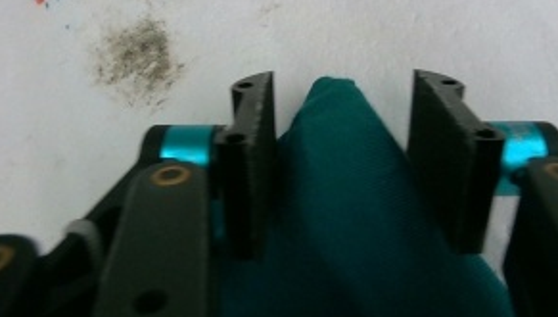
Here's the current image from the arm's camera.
How far from the camera would you say point [77, 237] is?
Answer:
6.8 cm
What distance separates point [209, 133] from the camera?
Answer:
8.6 cm
Is it point [549, 114] or point [56, 8] that's closer to the camera?
Answer:
point [549, 114]
Compared with the teal shirt @ [355, 218], is point [213, 118] farther from the camera? Yes or no?
Answer:
yes
So which is further, point [163, 0] or point [438, 298]?
Answer:
point [163, 0]
Judging from the image, how far is point [209, 133] from the teal shirt @ [355, 218]?
Answer:
3.6 cm
